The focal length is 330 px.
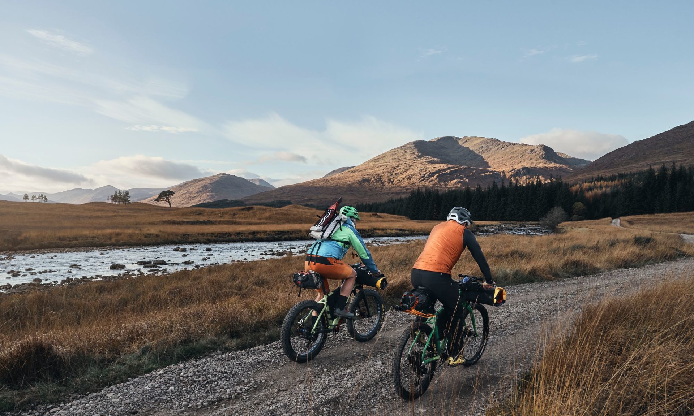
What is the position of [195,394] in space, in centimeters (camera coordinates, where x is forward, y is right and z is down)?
(471, -219, 269)

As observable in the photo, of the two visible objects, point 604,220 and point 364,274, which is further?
point 604,220

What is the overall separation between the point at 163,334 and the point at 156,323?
25.3 inches

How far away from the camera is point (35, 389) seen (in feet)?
15.3

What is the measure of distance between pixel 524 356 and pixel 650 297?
316 centimetres

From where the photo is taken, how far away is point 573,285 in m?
11.7

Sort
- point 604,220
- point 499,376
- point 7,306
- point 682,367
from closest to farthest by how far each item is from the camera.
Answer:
point 682,367
point 499,376
point 7,306
point 604,220

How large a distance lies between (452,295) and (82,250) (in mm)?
40327

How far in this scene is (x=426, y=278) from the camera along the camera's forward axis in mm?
4625

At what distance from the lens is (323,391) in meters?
4.66

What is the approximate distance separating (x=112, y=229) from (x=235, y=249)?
2525 centimetres

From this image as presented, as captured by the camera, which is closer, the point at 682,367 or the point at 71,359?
the point at 682,367

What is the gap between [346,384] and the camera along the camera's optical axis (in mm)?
4855

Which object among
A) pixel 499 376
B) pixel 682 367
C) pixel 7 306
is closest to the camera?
pixel 682 367

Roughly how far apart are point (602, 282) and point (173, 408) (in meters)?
13.6

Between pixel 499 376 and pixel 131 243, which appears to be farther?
pixel 131 243

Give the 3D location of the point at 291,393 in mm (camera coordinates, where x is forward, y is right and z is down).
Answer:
(4688, -800, 2655)

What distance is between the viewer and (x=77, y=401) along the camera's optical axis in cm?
453

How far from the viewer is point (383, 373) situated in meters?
5.18

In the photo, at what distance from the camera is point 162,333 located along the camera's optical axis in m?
6.58

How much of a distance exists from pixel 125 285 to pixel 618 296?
685 inches

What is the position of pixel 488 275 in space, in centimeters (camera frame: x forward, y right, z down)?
(471, 204, 98)

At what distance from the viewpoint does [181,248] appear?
34.5m
